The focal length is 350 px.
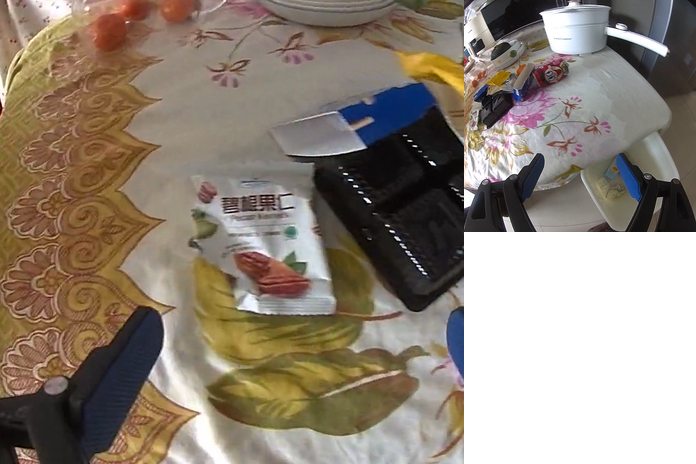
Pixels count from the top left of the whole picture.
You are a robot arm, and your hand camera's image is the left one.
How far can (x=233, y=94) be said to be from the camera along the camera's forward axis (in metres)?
0.27

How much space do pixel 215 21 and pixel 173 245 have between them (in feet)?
0.84

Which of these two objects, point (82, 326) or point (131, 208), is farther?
point (131, 208)

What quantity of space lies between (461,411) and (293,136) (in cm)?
20.1

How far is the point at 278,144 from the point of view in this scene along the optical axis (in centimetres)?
24.1

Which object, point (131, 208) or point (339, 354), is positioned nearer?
point (339, 354)

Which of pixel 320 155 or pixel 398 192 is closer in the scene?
pixel 398 192

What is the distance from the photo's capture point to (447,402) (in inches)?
6.01

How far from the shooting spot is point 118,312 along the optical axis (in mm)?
199

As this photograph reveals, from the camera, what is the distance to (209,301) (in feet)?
0.65

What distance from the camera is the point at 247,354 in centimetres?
18.2

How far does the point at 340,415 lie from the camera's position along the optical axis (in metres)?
0.16

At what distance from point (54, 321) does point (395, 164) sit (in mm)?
232

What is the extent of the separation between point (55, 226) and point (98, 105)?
0.385 ft

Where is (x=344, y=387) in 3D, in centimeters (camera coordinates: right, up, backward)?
(5.7, -8.4, -16.7)

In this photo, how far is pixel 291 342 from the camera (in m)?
0.18

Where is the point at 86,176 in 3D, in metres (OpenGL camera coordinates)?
(-0.110, 0.039, -0.245)
